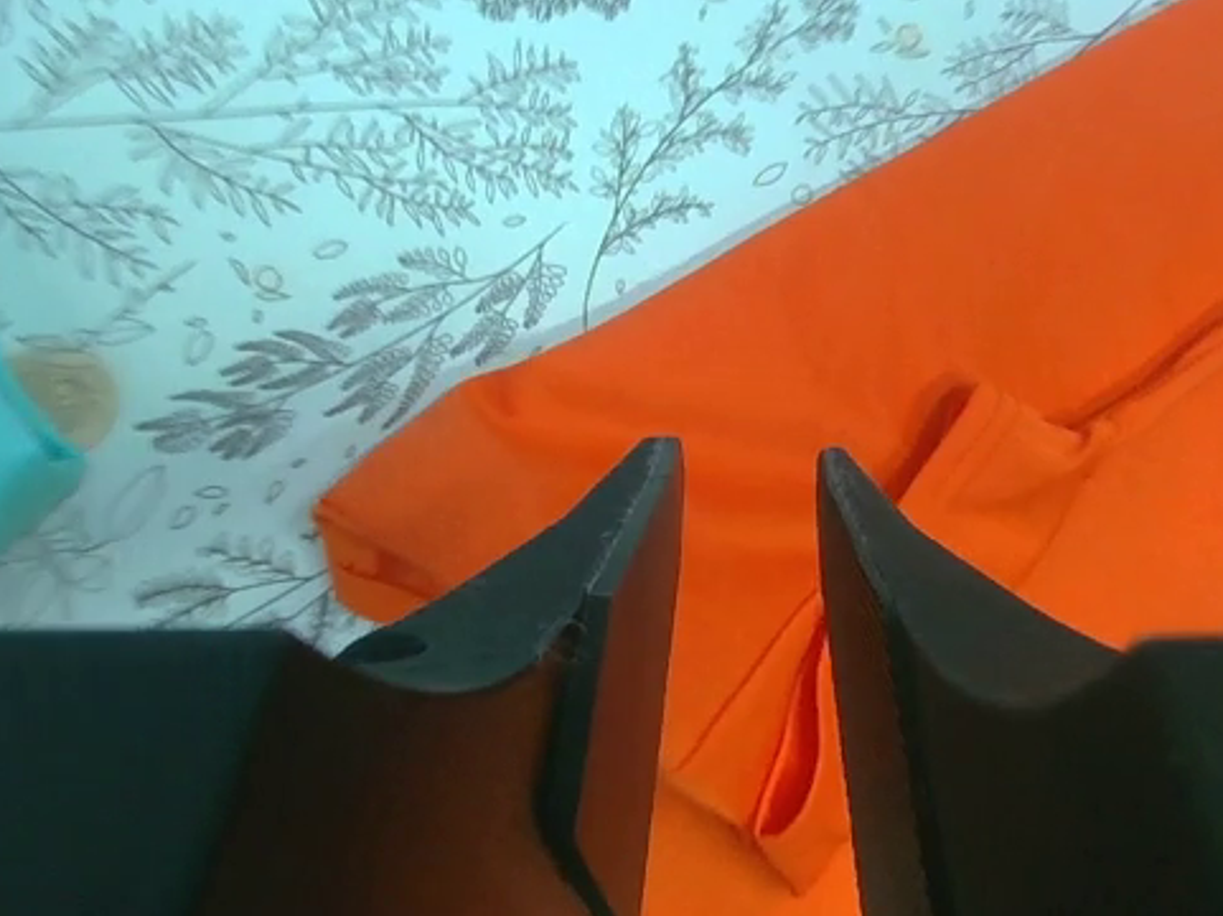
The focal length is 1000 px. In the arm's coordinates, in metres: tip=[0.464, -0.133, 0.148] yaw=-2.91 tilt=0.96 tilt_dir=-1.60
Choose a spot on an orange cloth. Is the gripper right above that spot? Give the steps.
Orange cloth: at (1203, 337)
Going straight down, the gripper lands at: (588, 428)
Gap right in the image ≈ 0.210 m
Gap up in the image ≈ 0.027 m
Image right, in the arm's axes = (cos(yaw), sin(yaw)) = (cos(-2.91), sin(-2.91)) = (-0.973, -0.230)
Image up, in the arm's axes = (-sin(yaw), cos(yaw)) = (0.230, -0.973)
Move = gap right × image right + gap up × image up = 0.210 × (-0.973, -0.230) + 0.027 × (0.230, -0.973) = (-0.198, -0.075) m
New position = tip + move = (0.464, -0.133) + (-0.198, -0.075) = (0.266, -0.208) m
Distance to move = √((-0.198)² + (-0.075)²) = 0.212 m
Lined up (within 0.02 m)? 0.212 ≥ 0.02, so no
